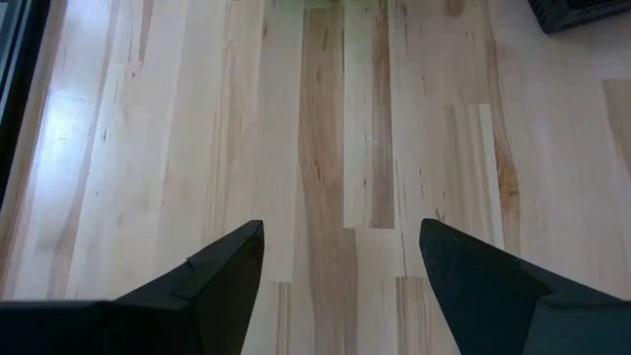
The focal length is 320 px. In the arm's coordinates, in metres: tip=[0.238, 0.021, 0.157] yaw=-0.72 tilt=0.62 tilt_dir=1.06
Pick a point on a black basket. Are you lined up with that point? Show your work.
Black basket: pixel (562, 14)
Going straight down, the gripper lands at: (360, 252)
Gap right in the picture ≈ 0.177 m
Gap up in the picture ≈ 0.191 m
Picture right, in the arm's axes = (cos(yaw), sin(yaw)) = (cos(-0.72), sin(-0.72)) = (0.752, -0.659)
Picture up, in the arm's axes = (-sin(yaw), cos(yaw)) = (0.659, 0.752)
Move = gap right · picture right + gap up · picture up = 0.177 · (0.752, -0.659) + 0.191 · (0.659, 0.752) = (0.259, 0.027) m
Target = tip + move = (0.238, 0.021) + (0.259, 0.027) = (0.497, 0.048) m
Length of the move = √(0.259² + 0.027²) = 0.260 m
Lined up (within 0.02 m)? 0.260 ≥ 0.02, so no
